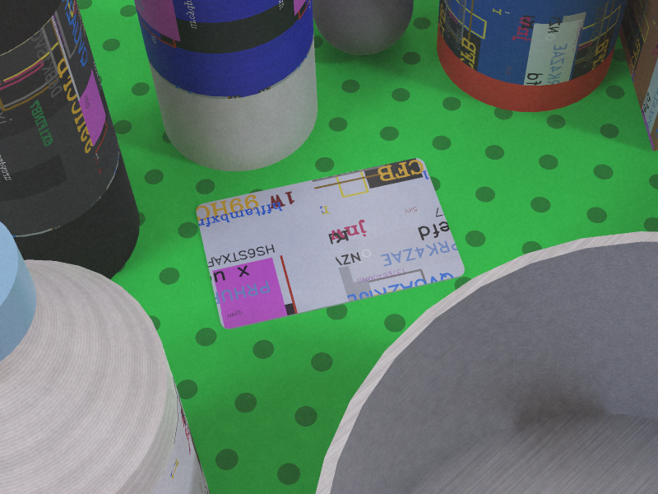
Input: Between the card at 326,243 and point 39,420, which is further from where the shot was taken?
Output: the card at 326,243
Input: How far into the scene is point 136,490, counting from the camera?
Output: 22.8 cm
Input: Tell me which of point 495,323 and point 226,153 sits nearer to the lens.
Output: point 495,323
Input: Is point 652,62 further away from the camera than point 164,464?
Output: yes
